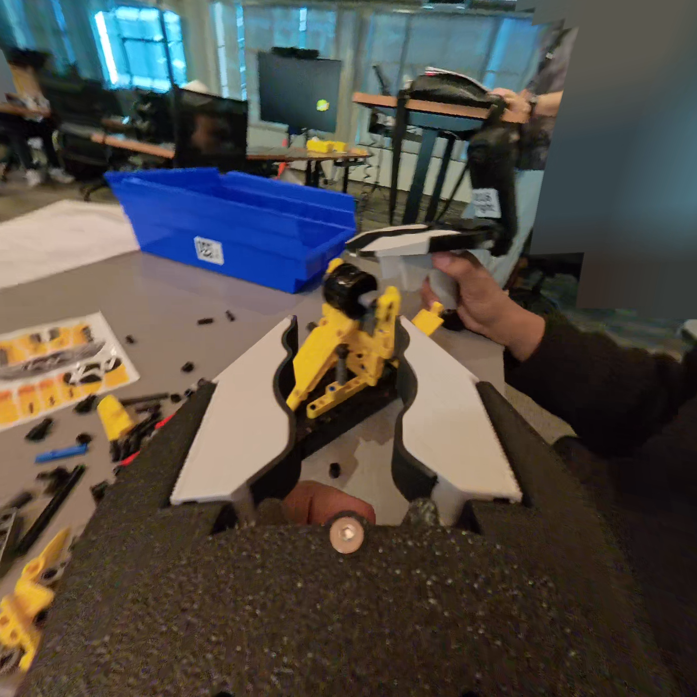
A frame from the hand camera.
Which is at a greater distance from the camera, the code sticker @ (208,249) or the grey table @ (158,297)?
The code sticker.
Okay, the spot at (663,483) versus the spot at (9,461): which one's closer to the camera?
The spot at (9,461).
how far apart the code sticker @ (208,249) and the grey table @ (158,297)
10 cm.
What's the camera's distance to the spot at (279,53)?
471 cm.
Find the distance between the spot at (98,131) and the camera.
279 cm.
